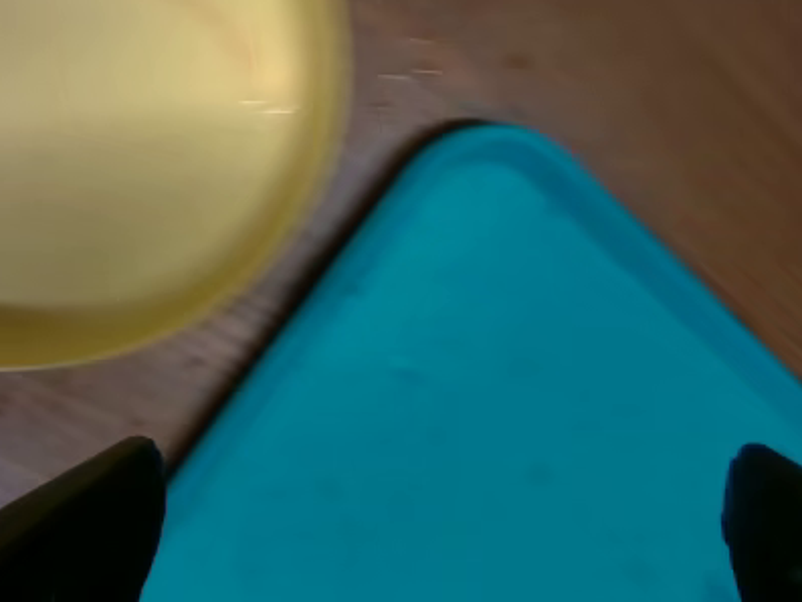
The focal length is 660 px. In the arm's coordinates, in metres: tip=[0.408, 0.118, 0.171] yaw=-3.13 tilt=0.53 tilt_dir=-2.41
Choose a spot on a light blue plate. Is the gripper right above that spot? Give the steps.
Light blue plate: pixel (493, 413)
Spot straight below the gripper: (263, 277)
Error right in the picture ≈ 0.101 m
Error up in the picture ≈ -0.069 m
Picture right, in the arm's axes = (cos(yaw), sin(yaw)) = (cos(-3.13), sin(-3.13)) = (-1.000, -0.012)
Picture up, in the arm's axes = (-sin(yaw), cos(yaw)) = (0.012, -1.000)
Move = error right * picture right + error up * picture up = 0.101 * (-1.000, -0.012) + (-0.069) * (0.012, -1.000) = (-0.102, 0.068) m
Target = tip + move = (0.408, 0.118) + (-0.102, 0.068) = (0.306, 0.186) m
Length of the move = sqrt((-0.102)^2 + 0.068^2) = 0.123 m
Lined up (within 0.02 m)? 0.123 >= 0.02, so no
